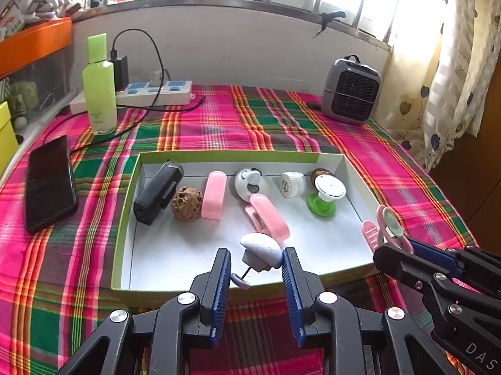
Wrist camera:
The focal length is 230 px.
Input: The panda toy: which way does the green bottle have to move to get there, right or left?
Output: right
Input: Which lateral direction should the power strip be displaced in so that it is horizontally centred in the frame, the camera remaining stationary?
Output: right
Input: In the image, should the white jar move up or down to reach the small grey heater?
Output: up
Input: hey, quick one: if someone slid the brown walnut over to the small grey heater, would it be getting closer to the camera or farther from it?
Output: farther
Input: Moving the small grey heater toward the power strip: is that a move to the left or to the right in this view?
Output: left
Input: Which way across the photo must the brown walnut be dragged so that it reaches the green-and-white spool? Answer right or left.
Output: right
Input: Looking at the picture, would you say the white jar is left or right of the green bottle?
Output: right
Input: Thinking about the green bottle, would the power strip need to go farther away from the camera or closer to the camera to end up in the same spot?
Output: closer
